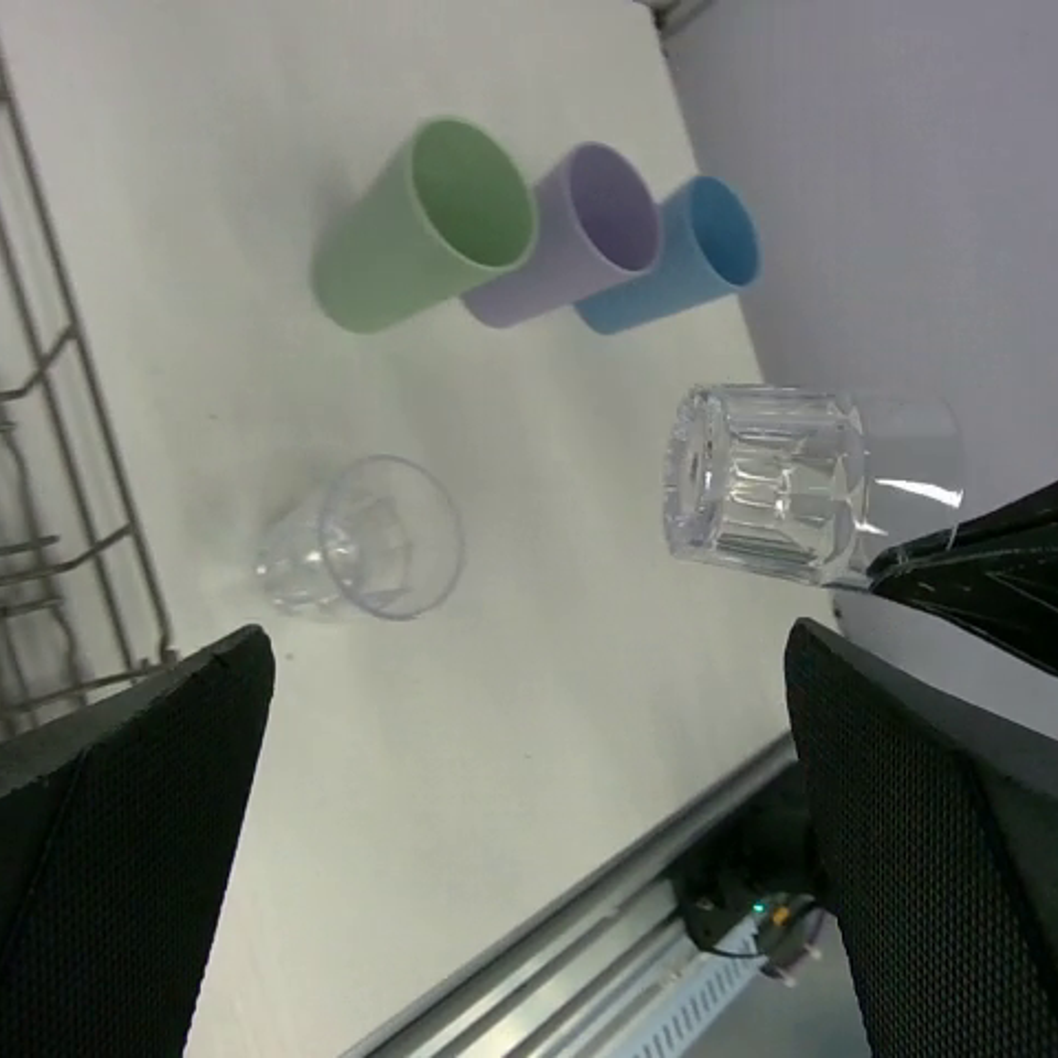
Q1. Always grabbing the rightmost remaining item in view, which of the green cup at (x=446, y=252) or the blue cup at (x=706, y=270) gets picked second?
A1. The green cup

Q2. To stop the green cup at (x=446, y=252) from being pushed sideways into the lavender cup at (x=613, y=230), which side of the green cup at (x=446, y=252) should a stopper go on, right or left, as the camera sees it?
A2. Right

